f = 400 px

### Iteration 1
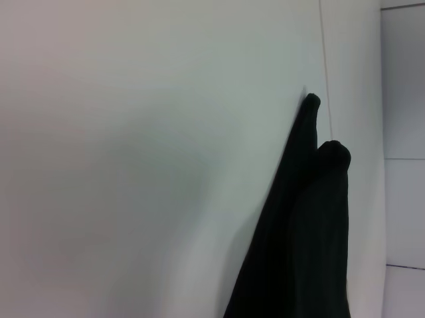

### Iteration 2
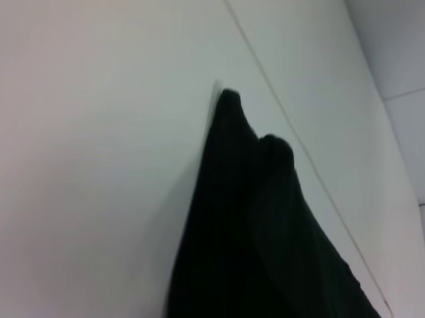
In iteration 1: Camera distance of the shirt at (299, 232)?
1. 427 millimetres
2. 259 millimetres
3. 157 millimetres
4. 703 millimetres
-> 2
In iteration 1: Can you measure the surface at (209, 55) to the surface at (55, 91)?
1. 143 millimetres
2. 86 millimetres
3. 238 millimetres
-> 2

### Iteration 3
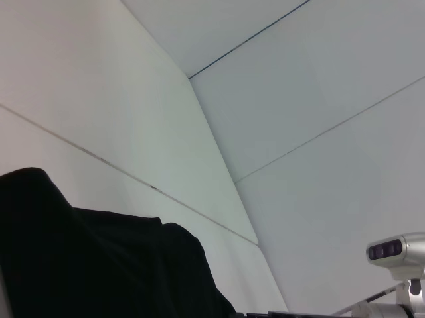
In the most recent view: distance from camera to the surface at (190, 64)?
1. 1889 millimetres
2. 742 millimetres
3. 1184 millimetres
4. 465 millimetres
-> 3

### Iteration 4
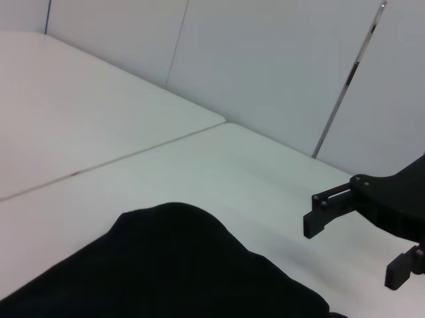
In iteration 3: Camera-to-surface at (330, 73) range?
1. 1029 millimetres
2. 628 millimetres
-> 1
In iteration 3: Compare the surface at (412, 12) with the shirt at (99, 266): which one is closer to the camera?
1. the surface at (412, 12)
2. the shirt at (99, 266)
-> 2
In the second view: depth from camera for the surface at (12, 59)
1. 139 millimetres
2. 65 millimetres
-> 1
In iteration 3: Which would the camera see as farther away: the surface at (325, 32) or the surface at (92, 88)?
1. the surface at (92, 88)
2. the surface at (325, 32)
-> 2
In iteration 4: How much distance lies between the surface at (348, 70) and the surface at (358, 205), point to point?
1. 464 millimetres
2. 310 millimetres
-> 1
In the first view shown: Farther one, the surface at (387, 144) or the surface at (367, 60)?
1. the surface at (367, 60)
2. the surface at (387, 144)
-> 2
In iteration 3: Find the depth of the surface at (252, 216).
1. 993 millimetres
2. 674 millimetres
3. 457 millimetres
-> 1
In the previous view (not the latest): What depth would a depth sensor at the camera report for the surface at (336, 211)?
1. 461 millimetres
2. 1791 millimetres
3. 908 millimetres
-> 3
